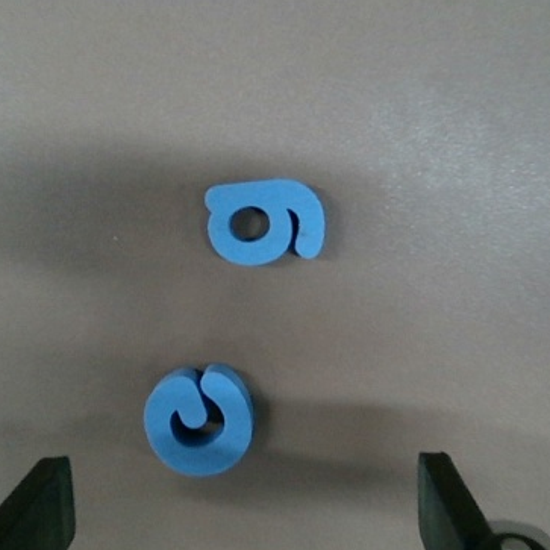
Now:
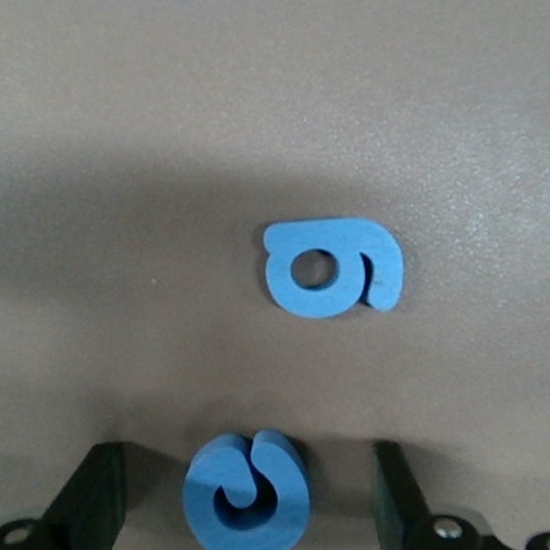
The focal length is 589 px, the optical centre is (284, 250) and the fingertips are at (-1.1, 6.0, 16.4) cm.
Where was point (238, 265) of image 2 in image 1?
[186, 223]
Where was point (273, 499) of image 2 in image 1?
[221, 420]
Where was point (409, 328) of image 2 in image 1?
[334, 274]
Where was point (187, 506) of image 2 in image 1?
[147, 428]
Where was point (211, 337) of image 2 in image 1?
[165, 284]
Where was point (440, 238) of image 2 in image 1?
[358, 195]
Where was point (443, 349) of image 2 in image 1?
[367, 292]
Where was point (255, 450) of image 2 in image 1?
[204, 379]
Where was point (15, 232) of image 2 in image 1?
out of view
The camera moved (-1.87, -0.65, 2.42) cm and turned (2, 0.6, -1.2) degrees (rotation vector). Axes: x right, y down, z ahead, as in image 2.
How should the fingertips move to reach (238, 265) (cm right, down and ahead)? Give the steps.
In image 1: (186, 223)
Lens distortion: small
Without the rotation = (186, 223) rotated by (-2, -0.6, 1.2) degrees = (180, 241)
Disparity in x = 180 − 238 = -58 px
Pixels from centre = 180 − 284 = -104 px
Depth = (focal length × move right − pixels from centre × move ahead) ÷ disparity = (589 × (-1.87) − (-104) × 2.42) ÷ (-58) = (-1101.43 − (-251.68)) ÷ (-58) = -849.75 ÷ (-58) = 14.7 cm
Right of the camera = (x − centre x) × depth ÷ focal length = (238 − 284) × 14.7 ÷ 589 = -1.1 cm
Down from the camera = (y − centre y) × depth ÷ focal length = (265 − 250) × 14.7 ÷ 589 = 0.4 cm
Offset = (right, down, depth) − fingertips = (-1.1, 0.4, 14.7) − (-1.1, 6.0, 16.4) = (0.0, -5.6, -1.7) cm
If I closed now, would that point be between the fingertips? no
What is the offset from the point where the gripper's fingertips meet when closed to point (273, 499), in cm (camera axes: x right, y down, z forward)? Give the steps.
In image 1: (221, 420)
Lens distortion: small
Without the rotation = (221, 420) rotated by (-2, -0.6, 1.2) degrees = (210, 441)
Disparity in x = 210 − 273 = -63 px
Pixels from centre = 210 − 284 = -74 px
Depth = (focal length × move right − pixels from centre × move ahead) ÷ disparity = (589 × (-1.87) − (-74) × 2.42) ÷ (-63) = (-1101.43 − (-179.08)) ÷ (-63) = -922.35 ÷ (-63) = 14.6 cm
Right of the camera = (x − centre x) × depth ÷ focal length = (273 − 284) × 14.6 ÷ 589 = -0.3 cm
Down from the camera = (y − centre y) × depth ÷ focal length = (499 − 250) × 14.6 ÷ 589 = 6.2 cm
Offset = (right, down, depth) − fingertips = (-0.3, 6.2, 14.6) − (-1.1, 6.0, 16.4) = (0.8, 0.2, -1.8) cm
If I closed now, would that point be between the fingertips? yes
